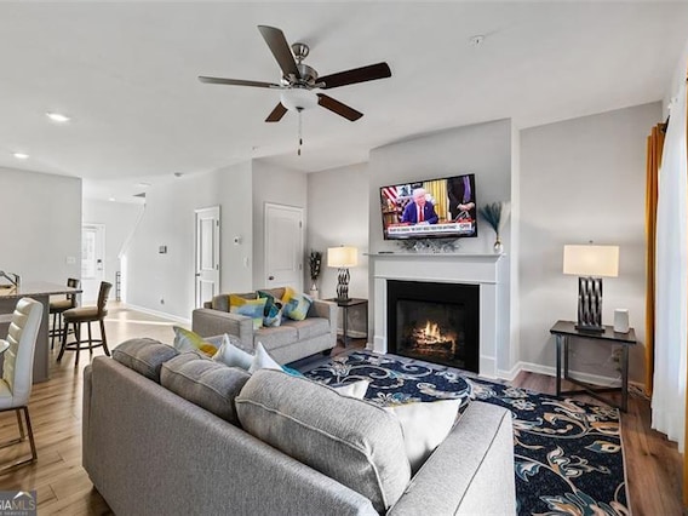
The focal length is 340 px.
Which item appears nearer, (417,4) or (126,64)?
(417,4)

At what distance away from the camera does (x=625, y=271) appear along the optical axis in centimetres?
332

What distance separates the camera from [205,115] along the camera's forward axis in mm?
3552

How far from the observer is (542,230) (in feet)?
12.3

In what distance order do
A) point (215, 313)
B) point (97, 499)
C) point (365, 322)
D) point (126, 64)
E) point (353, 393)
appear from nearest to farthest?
point (353, 393) < point (97, 499) < point (126, 64) < point (215, 313) < point (365, 322)

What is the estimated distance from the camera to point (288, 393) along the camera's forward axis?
1.11 metres

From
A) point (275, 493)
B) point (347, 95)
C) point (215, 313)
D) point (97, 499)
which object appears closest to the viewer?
point (275, 493)

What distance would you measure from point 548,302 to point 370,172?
8.77 ft

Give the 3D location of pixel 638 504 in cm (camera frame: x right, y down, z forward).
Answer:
(156, 131, 180)

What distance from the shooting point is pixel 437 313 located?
4.17 m

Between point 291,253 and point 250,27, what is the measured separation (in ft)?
12.8

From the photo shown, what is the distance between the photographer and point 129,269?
8.07 metres

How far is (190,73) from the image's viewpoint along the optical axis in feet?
8.85

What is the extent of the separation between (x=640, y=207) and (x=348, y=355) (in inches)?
136

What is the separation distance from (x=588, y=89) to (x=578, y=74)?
1.13 feet

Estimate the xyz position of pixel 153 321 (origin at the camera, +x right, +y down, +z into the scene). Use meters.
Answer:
(-3.61, 1.21, 6.57)

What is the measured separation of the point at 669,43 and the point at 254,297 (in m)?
4.16

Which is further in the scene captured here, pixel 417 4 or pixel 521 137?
pixel 521 137

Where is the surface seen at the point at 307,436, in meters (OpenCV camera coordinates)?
(-0.10, 0.50, 0.97)

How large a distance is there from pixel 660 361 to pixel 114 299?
35.7 ft

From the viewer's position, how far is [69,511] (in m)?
1.76

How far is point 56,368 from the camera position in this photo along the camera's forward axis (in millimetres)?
3923

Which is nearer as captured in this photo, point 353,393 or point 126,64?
point 353,393
